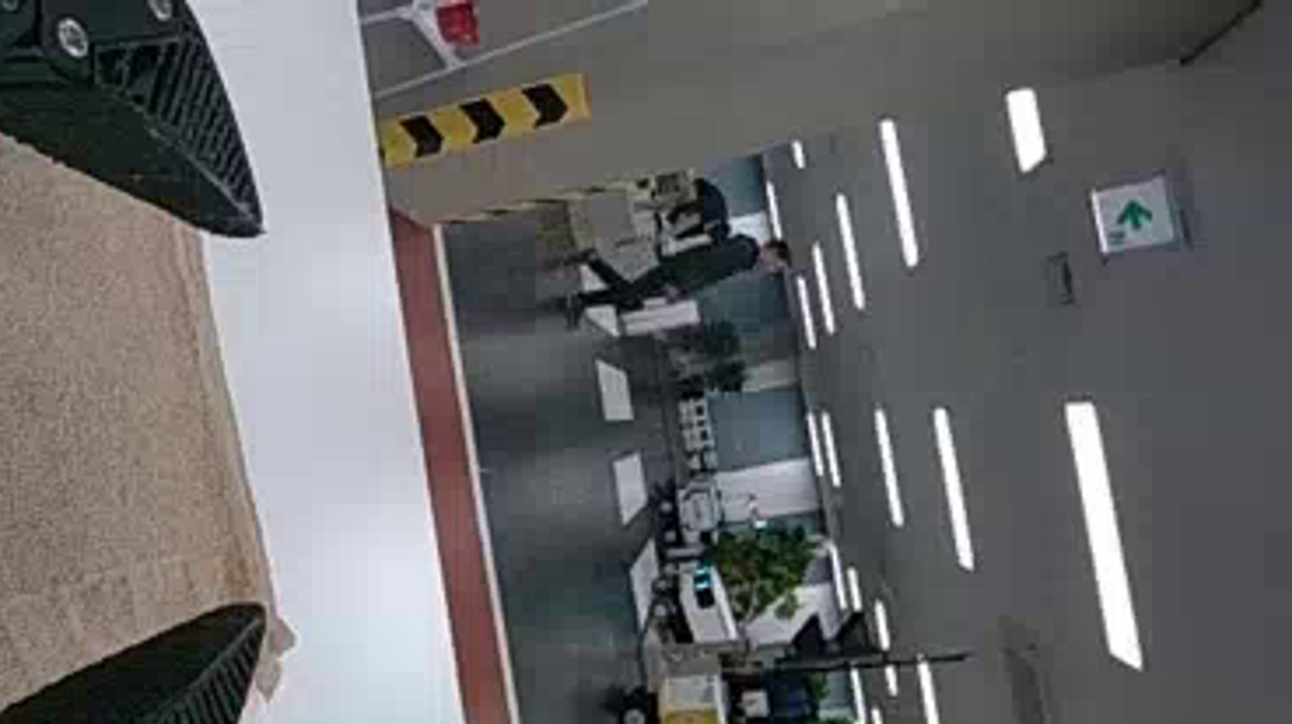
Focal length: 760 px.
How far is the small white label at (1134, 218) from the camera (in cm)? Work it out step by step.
Physical span ~ 20.9 cm
Edges: (1128, 187), (1141, 245)
Apparent span = sqrt((1141 - 1128)**2 + (245 - 187)**2) = 59 px
Depth = focal length * physical span / apparent span = 760 * 20.9 / 59 = 269.2 cm
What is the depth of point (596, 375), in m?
6.671
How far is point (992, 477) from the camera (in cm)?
506.3
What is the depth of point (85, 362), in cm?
27.2
